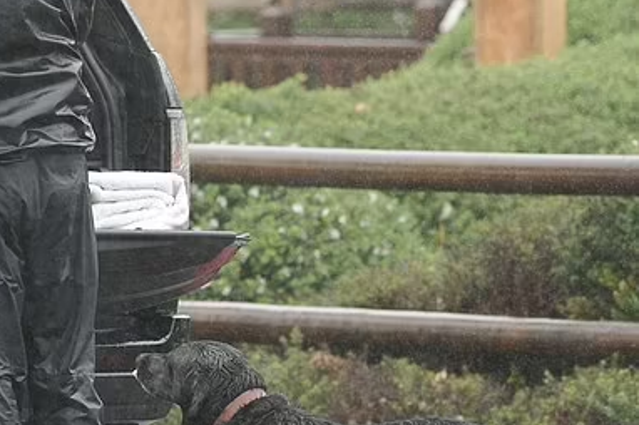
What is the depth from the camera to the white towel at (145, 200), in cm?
1292.2
